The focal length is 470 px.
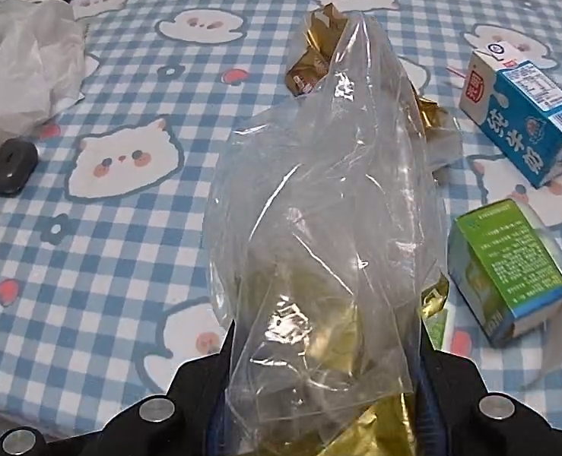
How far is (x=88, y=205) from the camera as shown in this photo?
1.180 ft

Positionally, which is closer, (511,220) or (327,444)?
(327,444)

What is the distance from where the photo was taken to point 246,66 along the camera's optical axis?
1.436 ft

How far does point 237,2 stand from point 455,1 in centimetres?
26.3

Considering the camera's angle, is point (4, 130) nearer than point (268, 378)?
No

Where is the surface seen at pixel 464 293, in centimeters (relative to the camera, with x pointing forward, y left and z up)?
(28.8, -11.9, -4.4)

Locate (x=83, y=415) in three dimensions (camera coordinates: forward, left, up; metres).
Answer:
(0.269, 0.130, -0.121)

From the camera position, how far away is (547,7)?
1.607ft

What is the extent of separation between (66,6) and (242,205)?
48.1 centimetres

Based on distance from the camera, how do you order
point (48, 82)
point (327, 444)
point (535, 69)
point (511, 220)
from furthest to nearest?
point (48, 82) > point (535, 69) > point (511, 220) > point (327, 444)

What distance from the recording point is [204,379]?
0.091m

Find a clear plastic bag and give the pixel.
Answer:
[329,199]

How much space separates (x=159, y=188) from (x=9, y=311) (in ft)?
0.509

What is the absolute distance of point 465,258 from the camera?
27.2 centimetres

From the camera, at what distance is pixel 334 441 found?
3.42 inches

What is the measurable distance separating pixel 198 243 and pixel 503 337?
0.216 metres

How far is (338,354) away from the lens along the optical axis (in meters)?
0.093

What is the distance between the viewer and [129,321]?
30.3 centimetres
